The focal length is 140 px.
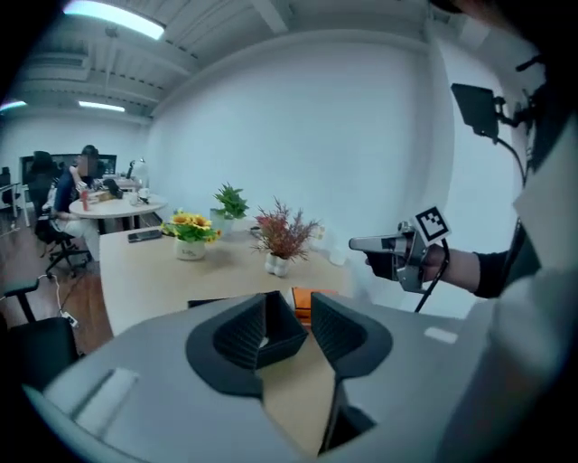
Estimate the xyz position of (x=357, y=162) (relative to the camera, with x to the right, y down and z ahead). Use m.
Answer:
(0.435, -0.426, 0.762)

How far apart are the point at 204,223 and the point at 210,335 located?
511mm

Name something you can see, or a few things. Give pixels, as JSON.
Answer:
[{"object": "packet", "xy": [302, 297]}]

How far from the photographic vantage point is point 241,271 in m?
0.493

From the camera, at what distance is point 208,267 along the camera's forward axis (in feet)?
1.507

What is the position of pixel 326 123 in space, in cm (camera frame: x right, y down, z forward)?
(26.6, -74.4, 79.8)

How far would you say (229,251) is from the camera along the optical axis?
0.604 metres

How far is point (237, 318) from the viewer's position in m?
0.073

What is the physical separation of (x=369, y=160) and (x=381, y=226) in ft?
1.379

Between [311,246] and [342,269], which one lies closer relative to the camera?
[342,269]

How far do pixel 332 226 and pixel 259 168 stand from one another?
74.1cm

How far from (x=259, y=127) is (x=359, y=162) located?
0.877 meters

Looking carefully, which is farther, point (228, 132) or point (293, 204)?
point (228, 132)

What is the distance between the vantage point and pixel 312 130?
2.771ft

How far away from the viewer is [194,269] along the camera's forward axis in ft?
1.375

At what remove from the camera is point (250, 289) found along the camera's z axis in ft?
1.361

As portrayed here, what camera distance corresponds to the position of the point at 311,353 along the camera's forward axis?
0.834ft

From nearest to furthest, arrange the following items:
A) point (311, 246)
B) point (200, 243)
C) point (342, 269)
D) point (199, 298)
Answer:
point (199, 298)
point (200, 243)
point (342, 269)
point (311, 246)
